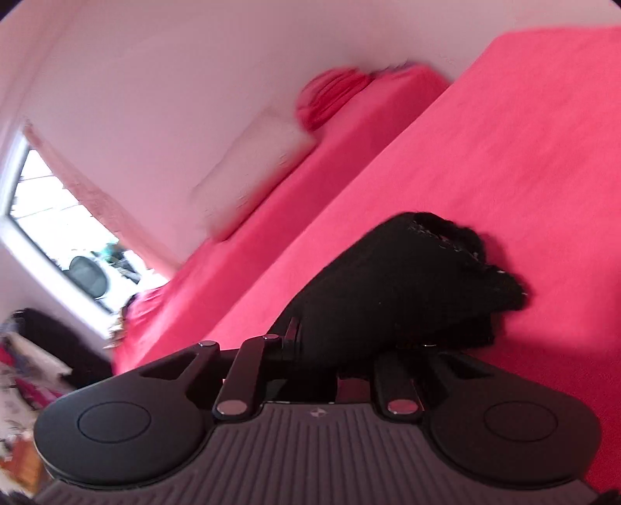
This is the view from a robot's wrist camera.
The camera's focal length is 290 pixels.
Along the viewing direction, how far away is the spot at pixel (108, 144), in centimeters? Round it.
In camera coordinates, the spot at pixel (108, 144) has a depth of 122 cm.
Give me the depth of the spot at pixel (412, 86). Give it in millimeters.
In camera coordinates, the spot at pixel (412, 86) has a depth of 735 mm.
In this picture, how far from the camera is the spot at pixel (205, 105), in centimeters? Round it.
The spot at pixel (205, 105) is at a depth of 124 cm.
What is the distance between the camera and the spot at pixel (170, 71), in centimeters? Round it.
The spot at pixel (170, 71) has a depth from the camera of 112 cm.
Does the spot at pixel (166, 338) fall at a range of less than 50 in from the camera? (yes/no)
yes
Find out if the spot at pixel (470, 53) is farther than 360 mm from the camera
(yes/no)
yes
